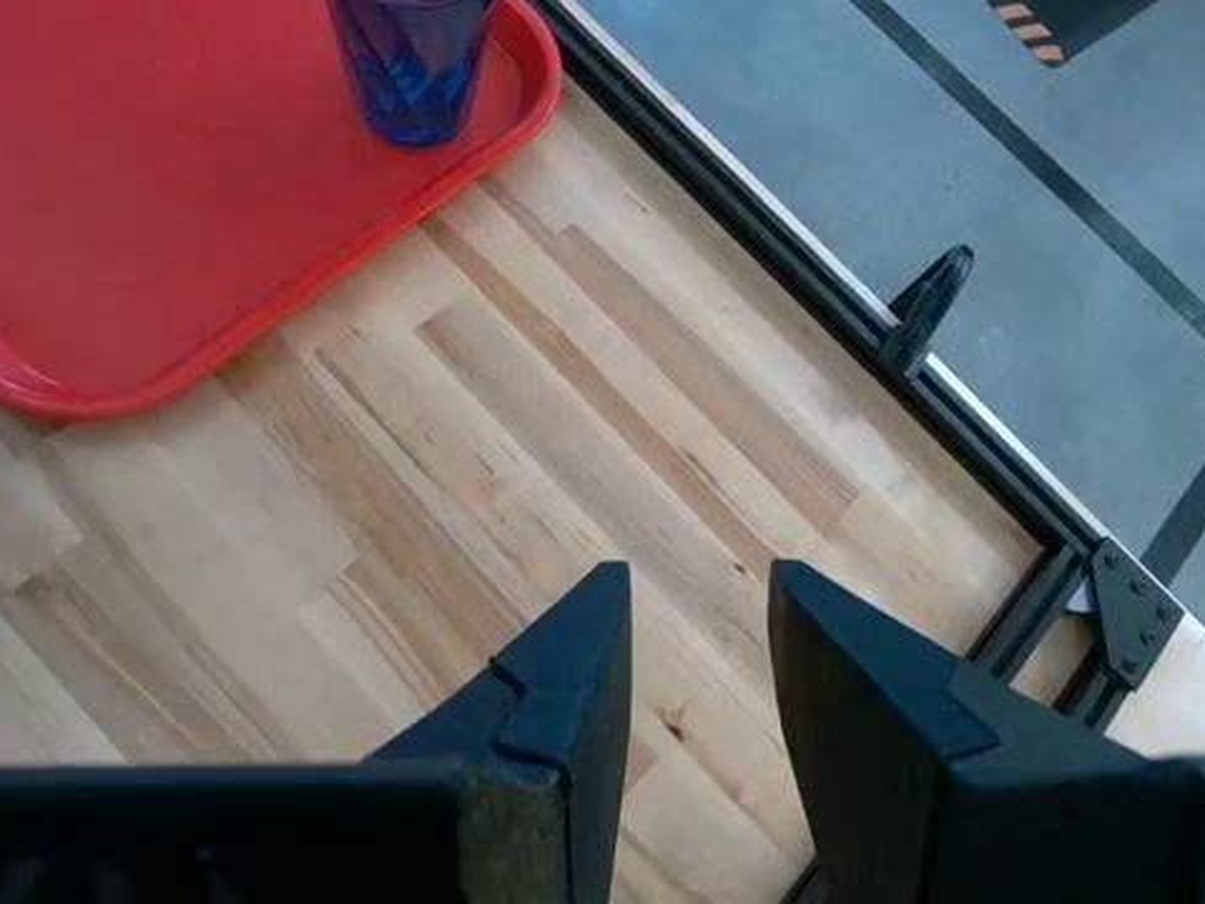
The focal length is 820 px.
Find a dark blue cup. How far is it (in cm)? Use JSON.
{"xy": [407, 38], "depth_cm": 37.7}
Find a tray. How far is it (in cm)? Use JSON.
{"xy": [106, 177], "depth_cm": 41.9}
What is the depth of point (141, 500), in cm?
37.8
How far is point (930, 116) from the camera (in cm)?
172.9
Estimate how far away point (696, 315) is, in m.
0.47
